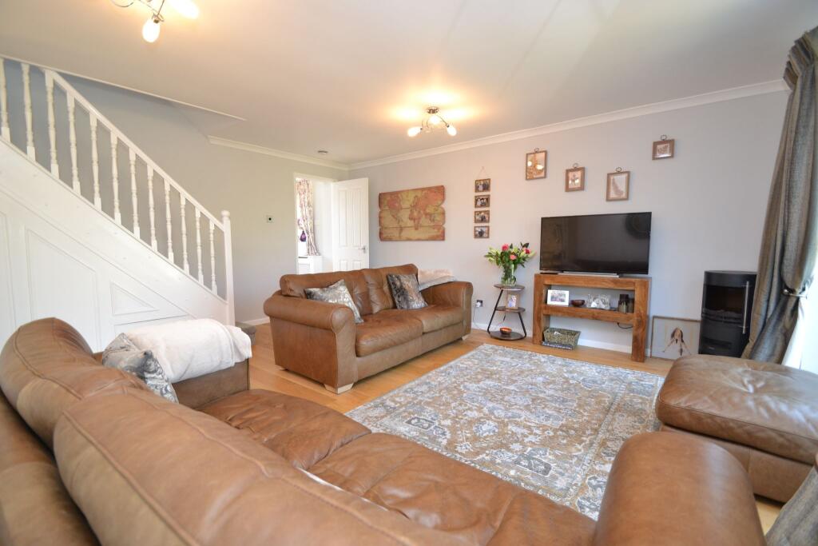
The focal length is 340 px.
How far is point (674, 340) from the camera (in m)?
3.095
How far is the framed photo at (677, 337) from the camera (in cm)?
310.5
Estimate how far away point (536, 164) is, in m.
3.659
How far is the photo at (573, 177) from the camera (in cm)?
350.5
